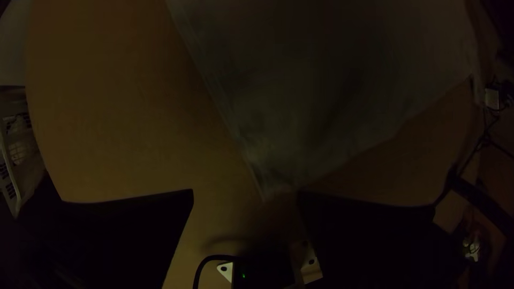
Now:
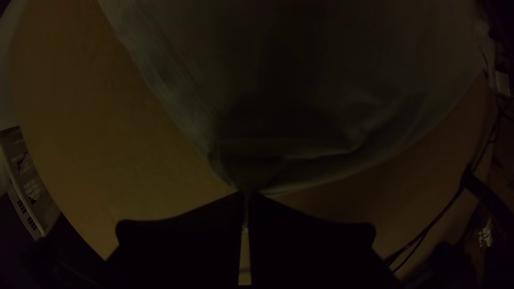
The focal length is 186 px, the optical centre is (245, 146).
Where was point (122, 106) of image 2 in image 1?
[145, 42]
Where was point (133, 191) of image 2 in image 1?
[129, 127]
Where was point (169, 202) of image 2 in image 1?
[165, 139]
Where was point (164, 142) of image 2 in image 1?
[176, 74]
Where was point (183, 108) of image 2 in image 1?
[202, 47]
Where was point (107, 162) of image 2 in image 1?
[111, 95]
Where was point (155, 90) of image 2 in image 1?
[180, 30]
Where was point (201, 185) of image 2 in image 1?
[201, 121]
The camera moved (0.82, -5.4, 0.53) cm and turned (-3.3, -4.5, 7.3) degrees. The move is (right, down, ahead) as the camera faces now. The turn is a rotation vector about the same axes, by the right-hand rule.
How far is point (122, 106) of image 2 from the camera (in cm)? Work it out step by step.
Match in image 1: (145, 42)
Lens distortion: too large to triangulate
Estimated depth ≈ 11.7 cm
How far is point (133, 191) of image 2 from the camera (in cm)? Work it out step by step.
Match in image 1: (129, 127)
Lens distortion: too large to triangulate
Estimated depth ≈ 14.3 cm
